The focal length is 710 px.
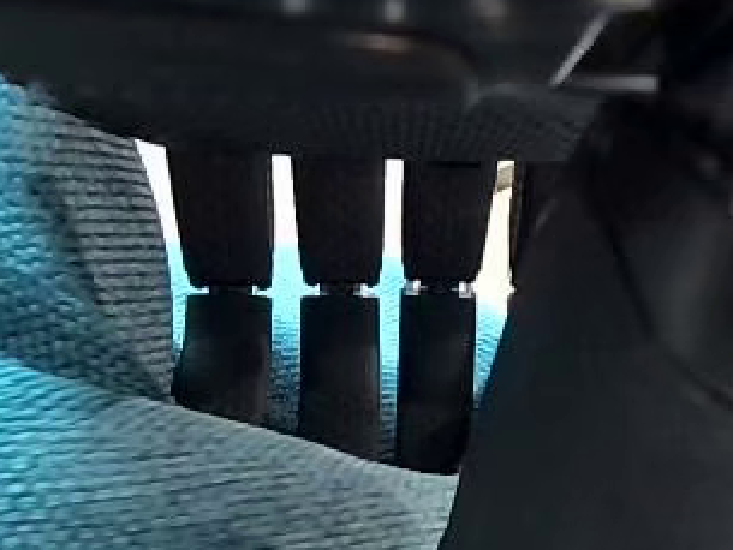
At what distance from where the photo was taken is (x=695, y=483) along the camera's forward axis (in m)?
0.05

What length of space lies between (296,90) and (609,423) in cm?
3.5

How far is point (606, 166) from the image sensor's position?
2.20 inches

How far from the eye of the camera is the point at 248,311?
0.11 m

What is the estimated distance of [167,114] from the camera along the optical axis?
65 millimetres

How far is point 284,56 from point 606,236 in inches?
1.06

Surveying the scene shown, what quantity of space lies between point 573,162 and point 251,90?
27 mm

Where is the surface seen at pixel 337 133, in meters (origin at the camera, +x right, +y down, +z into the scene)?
(-0.003, -0.013, 0.068)

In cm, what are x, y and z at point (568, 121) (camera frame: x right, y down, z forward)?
(1.8, -1.4, 6.5)

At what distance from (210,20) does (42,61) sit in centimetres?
1.4

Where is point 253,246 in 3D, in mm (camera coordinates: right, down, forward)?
(-17, -4, 110)

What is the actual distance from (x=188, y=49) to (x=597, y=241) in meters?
0.03

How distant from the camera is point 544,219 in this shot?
62mm

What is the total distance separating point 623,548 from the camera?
0.166ft

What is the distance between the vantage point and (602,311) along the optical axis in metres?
0.05

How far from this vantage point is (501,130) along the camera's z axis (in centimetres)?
6.7

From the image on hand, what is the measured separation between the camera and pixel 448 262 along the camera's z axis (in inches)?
4.59
